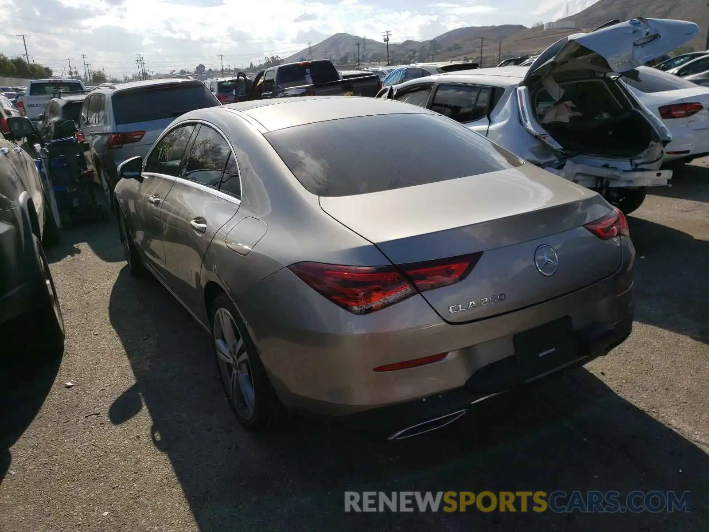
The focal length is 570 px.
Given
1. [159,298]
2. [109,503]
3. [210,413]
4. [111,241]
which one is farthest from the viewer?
[111,241]

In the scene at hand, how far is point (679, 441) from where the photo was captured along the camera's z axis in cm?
277

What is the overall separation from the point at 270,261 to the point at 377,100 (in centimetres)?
177

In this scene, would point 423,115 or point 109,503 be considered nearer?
point 109,503

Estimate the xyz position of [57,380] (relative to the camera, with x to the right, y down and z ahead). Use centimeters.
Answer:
(-201, 77, 386)

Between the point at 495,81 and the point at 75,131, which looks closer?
the point at 495,81

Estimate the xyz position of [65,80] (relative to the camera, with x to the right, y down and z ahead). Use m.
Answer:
(-11.53, -7.42, 22.78)

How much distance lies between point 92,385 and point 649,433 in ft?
10.9

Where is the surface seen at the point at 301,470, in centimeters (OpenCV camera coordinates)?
(-26, 100, 279)

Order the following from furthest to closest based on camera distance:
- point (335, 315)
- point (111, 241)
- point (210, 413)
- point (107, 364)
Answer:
point (111, 241) > point (107, 364) > point (210, 413) > point (335, 315)

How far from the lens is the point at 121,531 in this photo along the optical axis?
2498 mm

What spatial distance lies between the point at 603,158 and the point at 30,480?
17.3 feet

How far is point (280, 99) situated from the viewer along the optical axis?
12.2 feet

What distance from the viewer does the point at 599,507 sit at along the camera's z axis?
7.93ft

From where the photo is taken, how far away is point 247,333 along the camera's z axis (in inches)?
108

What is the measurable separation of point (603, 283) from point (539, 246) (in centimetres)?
43

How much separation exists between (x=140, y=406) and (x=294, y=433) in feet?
3.48

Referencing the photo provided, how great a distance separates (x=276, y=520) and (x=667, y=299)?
345 centimetres

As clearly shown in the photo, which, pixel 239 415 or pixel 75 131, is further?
pixel 75 131

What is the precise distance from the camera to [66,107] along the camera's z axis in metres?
11.9

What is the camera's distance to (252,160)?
3.02 meters

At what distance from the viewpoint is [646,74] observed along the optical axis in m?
7.74

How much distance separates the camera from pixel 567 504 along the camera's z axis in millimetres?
2447
